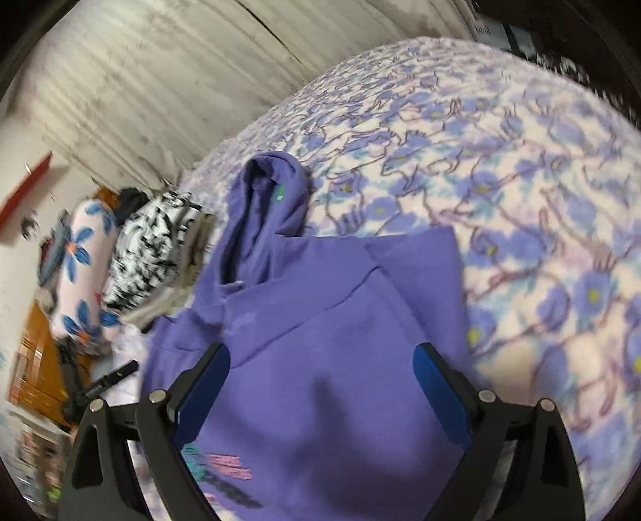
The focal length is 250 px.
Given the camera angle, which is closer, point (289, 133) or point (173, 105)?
point (289, 133)

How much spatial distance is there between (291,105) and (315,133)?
416 millimetres

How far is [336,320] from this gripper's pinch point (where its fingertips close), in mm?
78

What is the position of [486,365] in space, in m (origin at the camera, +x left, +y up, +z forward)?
(-0.116, -0.063, 0.135)

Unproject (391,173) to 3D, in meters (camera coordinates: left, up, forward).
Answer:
(-0.093, 0.136, 0.298)

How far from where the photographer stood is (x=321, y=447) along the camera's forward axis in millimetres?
151

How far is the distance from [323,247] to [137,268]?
0.445 metres

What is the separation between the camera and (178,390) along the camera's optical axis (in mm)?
69

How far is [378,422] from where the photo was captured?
0.145 metres

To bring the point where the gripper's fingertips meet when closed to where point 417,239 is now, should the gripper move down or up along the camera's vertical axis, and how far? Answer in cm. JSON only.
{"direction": "up", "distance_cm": 6.8}

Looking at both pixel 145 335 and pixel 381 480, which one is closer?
pixel 381 480

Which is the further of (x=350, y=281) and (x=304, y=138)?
(x=304, y=138)

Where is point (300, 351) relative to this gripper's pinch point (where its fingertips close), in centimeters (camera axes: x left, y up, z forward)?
(2.0, -3.0, 7.7)

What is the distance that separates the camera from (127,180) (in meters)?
1.117

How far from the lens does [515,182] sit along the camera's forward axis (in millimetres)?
182

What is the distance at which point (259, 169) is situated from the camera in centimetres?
40.9

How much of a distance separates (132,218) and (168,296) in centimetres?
31.4

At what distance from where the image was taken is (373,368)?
0.560 feet

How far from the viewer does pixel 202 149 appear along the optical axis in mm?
1215

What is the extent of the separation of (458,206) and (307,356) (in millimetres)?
209

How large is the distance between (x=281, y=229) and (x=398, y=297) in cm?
19.9

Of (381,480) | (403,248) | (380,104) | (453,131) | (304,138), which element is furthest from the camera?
(304,138)

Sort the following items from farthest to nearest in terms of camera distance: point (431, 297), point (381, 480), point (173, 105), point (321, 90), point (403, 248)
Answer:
point (173, 105) → point (321, 90) → point (403, 248) → point (431, 297) → point (381, 480)

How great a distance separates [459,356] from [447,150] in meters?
0.259

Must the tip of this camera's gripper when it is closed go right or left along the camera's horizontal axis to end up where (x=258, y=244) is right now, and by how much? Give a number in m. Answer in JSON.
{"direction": "left", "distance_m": 0.091}

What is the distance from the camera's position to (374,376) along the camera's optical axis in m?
0.167

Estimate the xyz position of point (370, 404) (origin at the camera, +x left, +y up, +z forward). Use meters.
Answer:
(-0.035, -0.092, 0.156)
